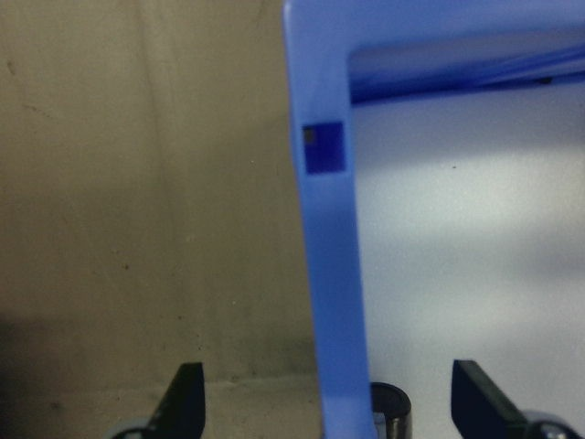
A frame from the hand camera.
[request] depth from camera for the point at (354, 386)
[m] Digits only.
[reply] 0.098
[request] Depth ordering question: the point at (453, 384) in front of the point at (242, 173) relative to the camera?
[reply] yes
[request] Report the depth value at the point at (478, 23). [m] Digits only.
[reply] 0.081
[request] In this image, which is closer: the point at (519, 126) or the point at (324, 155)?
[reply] point at (324, 155)
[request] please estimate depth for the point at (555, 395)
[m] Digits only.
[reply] 0.232
